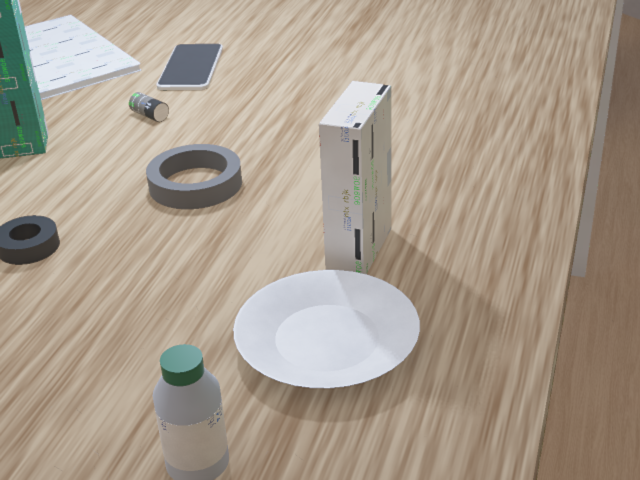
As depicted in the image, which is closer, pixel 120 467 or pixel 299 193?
pixel 120 467

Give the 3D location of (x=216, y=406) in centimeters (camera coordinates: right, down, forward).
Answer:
(-7.4, 11.9, 68.1)

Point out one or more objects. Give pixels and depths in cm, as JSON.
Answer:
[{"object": "bottle", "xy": [190, 416], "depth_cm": 66.8}, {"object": "plate", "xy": [326, 328], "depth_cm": 84.5}]

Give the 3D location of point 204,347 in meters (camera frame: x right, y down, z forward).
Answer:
(-0.101, 0.094, 0.837)

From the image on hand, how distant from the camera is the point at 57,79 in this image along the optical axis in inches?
51.37

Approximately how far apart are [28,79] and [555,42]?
0.73 metres

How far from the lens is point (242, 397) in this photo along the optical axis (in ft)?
2.56

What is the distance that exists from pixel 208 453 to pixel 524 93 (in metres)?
0.73

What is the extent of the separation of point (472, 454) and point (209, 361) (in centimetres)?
24.0

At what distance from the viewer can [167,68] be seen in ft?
4.36

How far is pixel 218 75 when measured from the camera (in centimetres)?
132.1

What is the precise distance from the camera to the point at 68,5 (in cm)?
158.2

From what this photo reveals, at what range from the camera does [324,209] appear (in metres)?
0.88

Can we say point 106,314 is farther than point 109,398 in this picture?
Yes

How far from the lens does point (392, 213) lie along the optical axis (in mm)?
1006

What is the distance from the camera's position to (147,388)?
31.32 inches

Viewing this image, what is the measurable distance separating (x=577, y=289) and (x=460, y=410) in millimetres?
1413

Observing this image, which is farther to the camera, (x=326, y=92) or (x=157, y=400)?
(x=326, y=92)
